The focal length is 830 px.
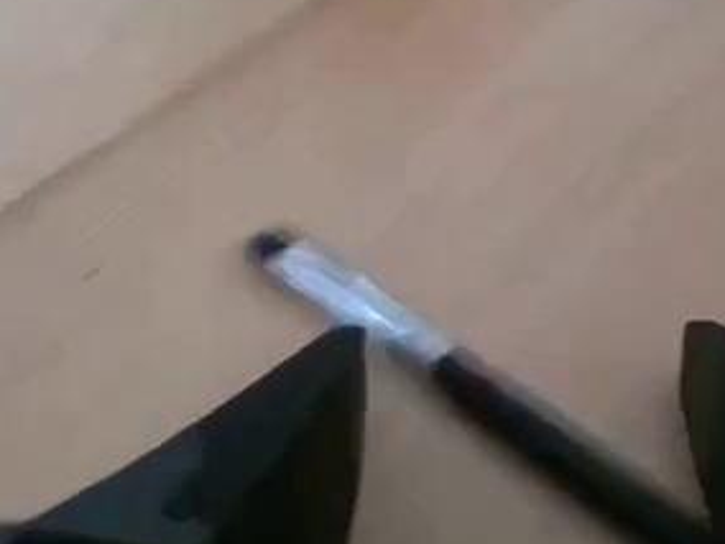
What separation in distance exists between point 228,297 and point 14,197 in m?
0.047

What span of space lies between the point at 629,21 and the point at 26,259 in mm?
117

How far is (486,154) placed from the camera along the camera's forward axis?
139mm

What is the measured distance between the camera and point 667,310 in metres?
0.113

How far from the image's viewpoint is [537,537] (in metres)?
0.098

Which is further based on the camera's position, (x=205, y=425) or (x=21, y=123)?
(x=21, y=123)

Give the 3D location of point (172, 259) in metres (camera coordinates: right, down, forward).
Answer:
(-0.029, -0.002, 0.131)

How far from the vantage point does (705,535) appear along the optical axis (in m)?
0.095

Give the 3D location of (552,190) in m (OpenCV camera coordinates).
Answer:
(0.031, -0.013, 0.131)

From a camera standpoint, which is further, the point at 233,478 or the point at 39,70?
the point at 39,70

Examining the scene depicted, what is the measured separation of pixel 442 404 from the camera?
0.109m

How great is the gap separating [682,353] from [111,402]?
0.078 metres

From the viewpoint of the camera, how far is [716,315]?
4.39 inches

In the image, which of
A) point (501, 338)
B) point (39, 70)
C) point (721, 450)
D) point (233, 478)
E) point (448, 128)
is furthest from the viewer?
point (39, 70)

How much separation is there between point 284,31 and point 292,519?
0.367 feet

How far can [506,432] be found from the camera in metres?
0.105

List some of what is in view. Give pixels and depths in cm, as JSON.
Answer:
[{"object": "slim dark-handled brush", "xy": [473, 384], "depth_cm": 10.9}]

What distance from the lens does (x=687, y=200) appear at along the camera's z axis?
4.94 inches
